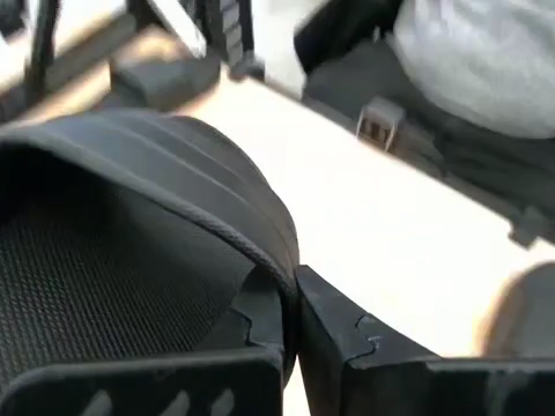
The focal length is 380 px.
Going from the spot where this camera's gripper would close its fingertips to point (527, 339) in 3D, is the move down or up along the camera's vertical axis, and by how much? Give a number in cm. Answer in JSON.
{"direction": "down", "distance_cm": 8.4}

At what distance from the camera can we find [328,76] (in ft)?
2.561

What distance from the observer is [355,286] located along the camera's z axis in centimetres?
39.2

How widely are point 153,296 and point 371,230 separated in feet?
1.068

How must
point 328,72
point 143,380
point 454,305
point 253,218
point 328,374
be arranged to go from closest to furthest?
1. point 143,380
2. point 328,374
3. point 253,218
4. point 454,305
5. point 328,72

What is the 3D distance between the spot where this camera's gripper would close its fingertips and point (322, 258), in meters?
0.304

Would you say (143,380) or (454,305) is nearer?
(143,380)

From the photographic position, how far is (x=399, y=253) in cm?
40.9

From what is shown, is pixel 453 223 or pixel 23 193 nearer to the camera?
pixel 23 193

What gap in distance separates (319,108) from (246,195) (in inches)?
17.50

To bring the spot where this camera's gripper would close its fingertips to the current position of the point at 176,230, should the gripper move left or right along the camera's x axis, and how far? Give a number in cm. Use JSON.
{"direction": "left", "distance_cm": 4.5}

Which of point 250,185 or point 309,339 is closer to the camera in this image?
point 309,339

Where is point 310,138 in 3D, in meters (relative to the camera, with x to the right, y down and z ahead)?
(0.043, -0.092, 0.497)

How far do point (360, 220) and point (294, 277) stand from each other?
0.349m

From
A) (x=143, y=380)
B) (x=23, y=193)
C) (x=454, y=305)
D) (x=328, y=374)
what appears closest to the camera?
(x=143, y=380)

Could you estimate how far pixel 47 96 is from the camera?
1.781ft

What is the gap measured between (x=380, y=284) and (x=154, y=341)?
306 millimetres

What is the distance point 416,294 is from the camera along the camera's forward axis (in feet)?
1.267

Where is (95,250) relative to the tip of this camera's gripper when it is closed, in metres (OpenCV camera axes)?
(-0.072, -0.004, 0.028)

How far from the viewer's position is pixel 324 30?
0.847 metres

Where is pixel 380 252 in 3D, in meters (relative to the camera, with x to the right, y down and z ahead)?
(0.111, 0.048, 0.411)

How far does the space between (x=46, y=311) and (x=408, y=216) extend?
1.268 ft

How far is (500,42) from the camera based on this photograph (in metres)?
0.617

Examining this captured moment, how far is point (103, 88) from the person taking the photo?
1.791ft

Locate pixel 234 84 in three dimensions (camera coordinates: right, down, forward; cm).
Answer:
(-6.5, -18.3, 55.6)

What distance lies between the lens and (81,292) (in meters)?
0.127

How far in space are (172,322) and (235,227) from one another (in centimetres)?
6.3
